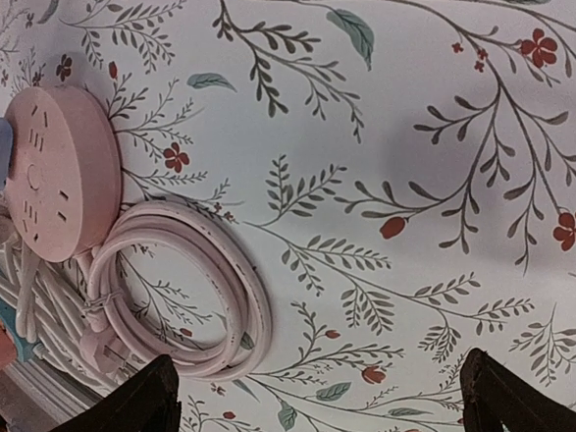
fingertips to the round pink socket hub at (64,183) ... 14.4 centimeters
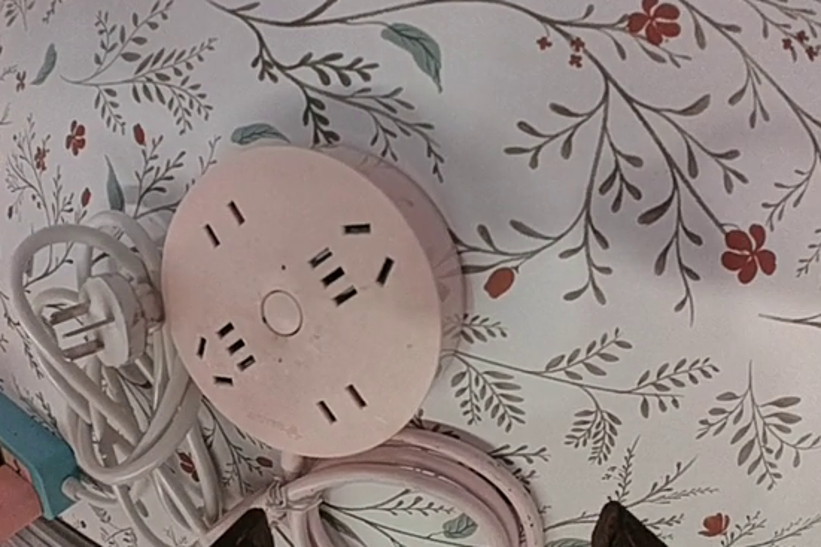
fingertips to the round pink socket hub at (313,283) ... 7.8 centimeters
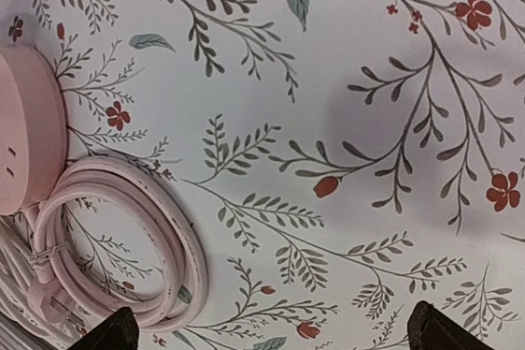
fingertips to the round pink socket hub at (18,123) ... 14.4 centimeters
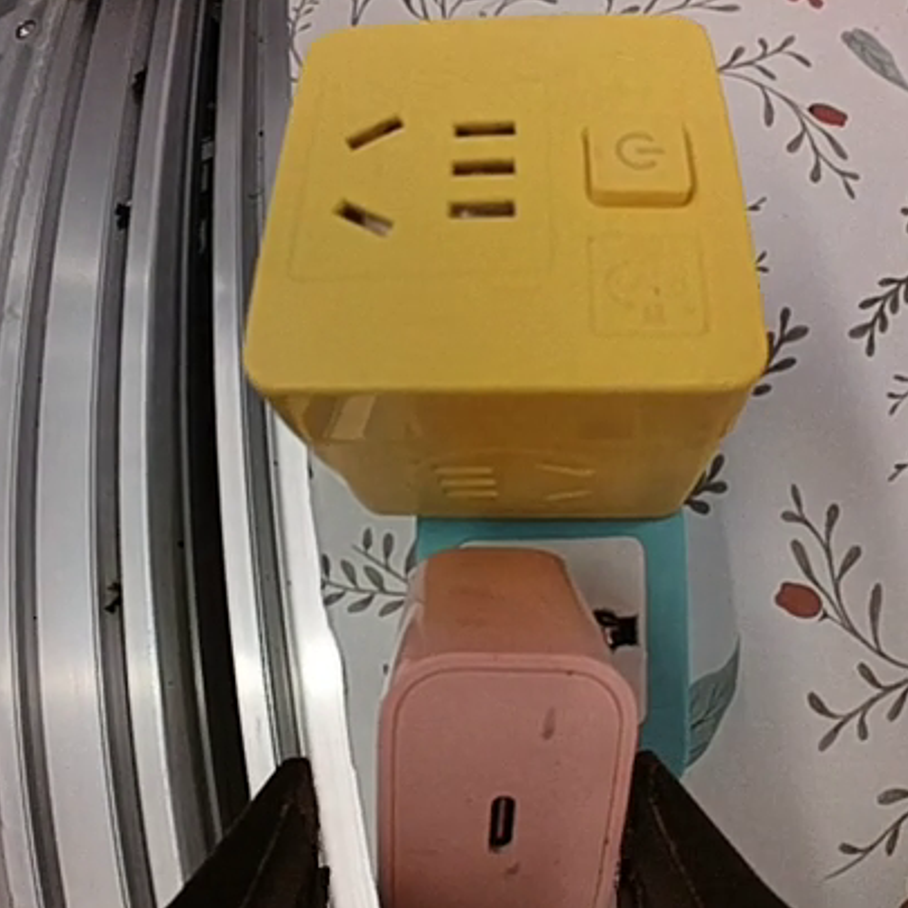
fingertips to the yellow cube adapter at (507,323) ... 6.2 centimeters
